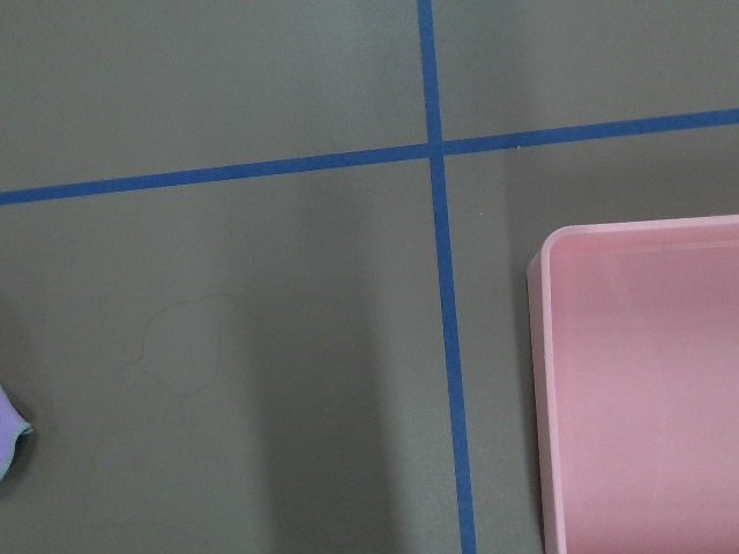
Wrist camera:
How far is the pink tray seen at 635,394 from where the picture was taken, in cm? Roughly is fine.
Roughly 36 cm
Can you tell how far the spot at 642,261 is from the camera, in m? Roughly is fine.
Roughly 0.36 m
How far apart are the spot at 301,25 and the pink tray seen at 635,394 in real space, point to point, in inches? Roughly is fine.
Roughly 14 in
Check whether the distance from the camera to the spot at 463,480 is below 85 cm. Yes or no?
Yes
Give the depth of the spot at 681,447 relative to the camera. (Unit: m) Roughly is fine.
Roughly 0.35 m
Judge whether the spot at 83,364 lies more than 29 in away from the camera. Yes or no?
No
